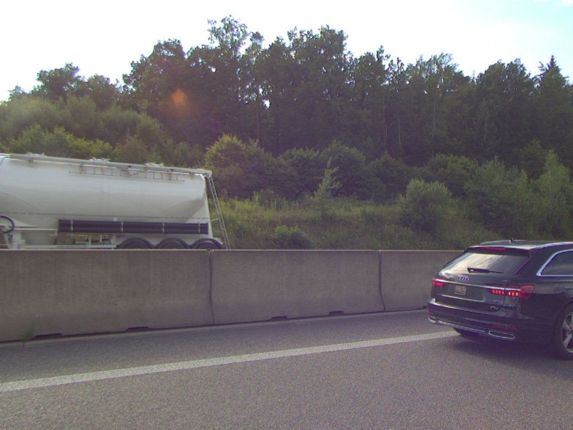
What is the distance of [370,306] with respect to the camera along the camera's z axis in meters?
9.39

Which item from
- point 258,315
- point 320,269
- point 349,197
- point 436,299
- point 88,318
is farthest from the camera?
point 349,197

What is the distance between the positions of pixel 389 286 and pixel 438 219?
1245 inches

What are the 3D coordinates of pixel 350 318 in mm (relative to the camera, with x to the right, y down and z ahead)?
(1122, 1734, 8461)

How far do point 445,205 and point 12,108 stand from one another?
4269 cm

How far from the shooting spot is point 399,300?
9708 mm

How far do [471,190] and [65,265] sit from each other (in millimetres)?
43887

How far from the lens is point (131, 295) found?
7.51m

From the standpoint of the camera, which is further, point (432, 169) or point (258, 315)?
point (432, 169)

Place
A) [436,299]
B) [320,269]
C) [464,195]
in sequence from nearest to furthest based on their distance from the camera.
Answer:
[436,299], [320,269], [464,195]

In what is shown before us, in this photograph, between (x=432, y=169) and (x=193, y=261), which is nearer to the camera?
(x=193, y=261)

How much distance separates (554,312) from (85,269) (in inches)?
248

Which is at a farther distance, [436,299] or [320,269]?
[320,269]

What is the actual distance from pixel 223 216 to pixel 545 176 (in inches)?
1631

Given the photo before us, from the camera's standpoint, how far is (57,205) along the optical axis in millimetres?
16866

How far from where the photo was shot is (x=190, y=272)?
7914mm

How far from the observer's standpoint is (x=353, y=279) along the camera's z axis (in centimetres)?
944

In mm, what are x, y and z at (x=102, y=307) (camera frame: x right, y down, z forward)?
(-2668, 1300, 7274)

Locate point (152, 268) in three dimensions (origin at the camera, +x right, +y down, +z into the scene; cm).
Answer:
(-205, 80, 771)

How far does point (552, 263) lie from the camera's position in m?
5.55

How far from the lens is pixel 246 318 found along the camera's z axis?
825 centimetres

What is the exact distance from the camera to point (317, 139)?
6879 cm

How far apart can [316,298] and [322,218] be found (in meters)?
27.5
